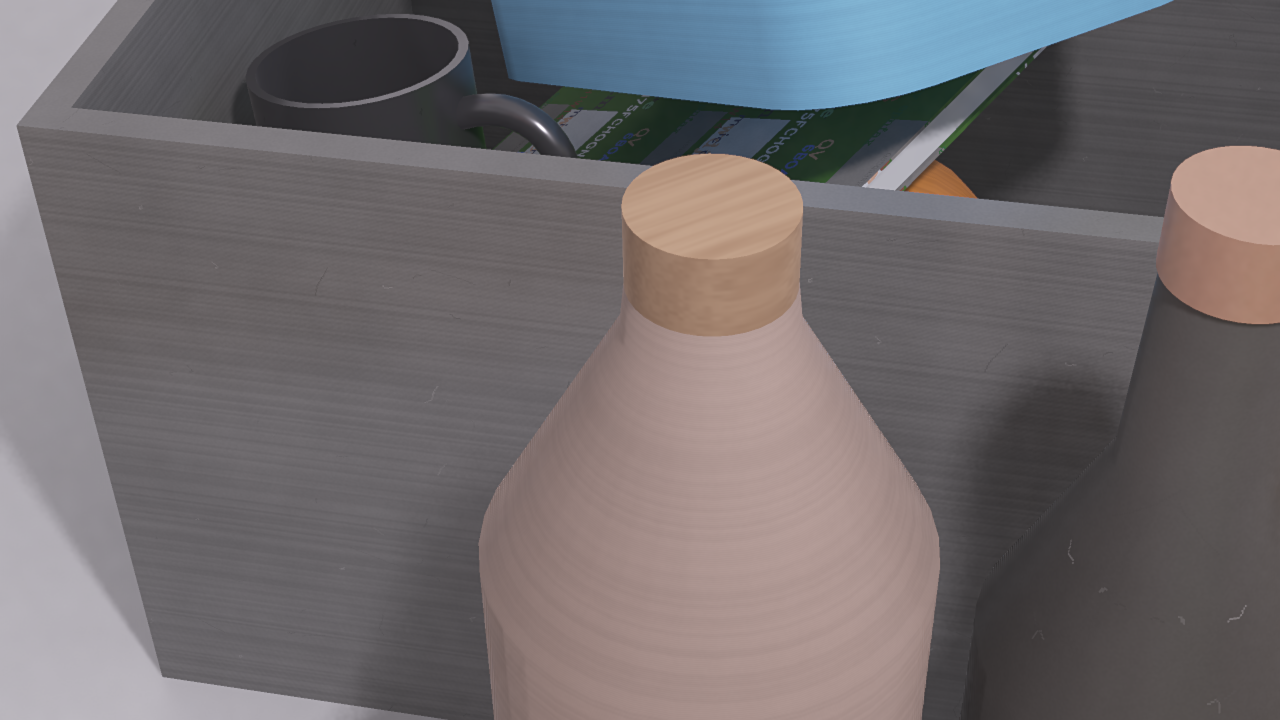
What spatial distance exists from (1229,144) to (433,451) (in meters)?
0.381

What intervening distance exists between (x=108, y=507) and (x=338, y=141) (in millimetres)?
267

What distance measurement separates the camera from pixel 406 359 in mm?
532

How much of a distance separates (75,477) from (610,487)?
1.454ft

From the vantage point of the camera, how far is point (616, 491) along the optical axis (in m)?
0.331

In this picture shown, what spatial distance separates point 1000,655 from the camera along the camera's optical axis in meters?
0.399

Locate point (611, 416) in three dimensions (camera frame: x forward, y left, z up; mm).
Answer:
(331, 5, -10)

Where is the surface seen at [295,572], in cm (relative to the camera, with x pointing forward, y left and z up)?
(59.9, 10.7, -6.6)

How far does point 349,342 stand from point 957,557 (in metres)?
0.180

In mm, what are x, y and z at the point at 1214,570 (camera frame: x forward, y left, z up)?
(367, -109, -40)

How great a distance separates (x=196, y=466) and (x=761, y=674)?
28.9 centimetres

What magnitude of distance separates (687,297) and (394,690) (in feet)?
1.142

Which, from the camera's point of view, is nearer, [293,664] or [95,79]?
[95,79]

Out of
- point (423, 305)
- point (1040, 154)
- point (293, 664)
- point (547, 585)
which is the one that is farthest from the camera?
point (1040, 154)

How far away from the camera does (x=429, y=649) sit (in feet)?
2.003

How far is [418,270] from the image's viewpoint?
51.1 cm

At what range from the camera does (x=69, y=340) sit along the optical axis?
30.93 inches

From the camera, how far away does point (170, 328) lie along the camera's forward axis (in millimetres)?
542

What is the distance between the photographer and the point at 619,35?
1.839 ft

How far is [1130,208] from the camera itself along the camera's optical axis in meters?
0.796

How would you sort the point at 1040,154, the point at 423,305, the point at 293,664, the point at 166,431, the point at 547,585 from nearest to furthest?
the point at 547,585 → the point at 423,305 → the point at 166,431 → the point at 293,664 → the point at 1040,154

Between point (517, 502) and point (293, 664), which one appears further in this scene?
point (293, 664)
